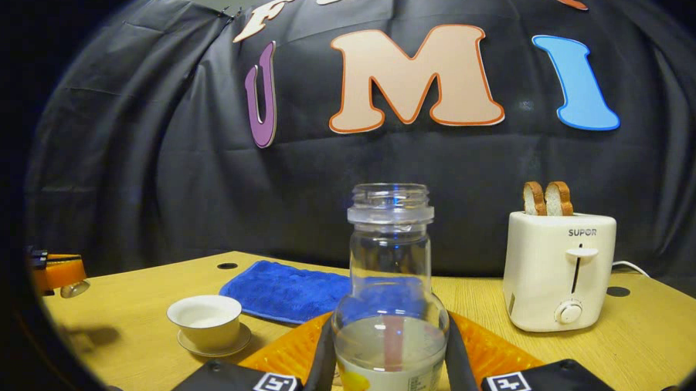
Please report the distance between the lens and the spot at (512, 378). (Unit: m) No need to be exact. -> About 0.05 metres.
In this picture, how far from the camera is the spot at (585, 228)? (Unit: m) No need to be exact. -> 0.16 metres or so.
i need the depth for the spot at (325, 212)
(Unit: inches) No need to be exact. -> 23 inches or so.
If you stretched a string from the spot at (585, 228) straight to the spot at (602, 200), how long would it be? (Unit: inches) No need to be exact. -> Roughly 11 inches in a straight line.
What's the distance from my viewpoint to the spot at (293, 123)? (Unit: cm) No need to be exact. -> Its depth is about 61 centimetres.
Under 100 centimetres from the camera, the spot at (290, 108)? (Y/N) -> Y.
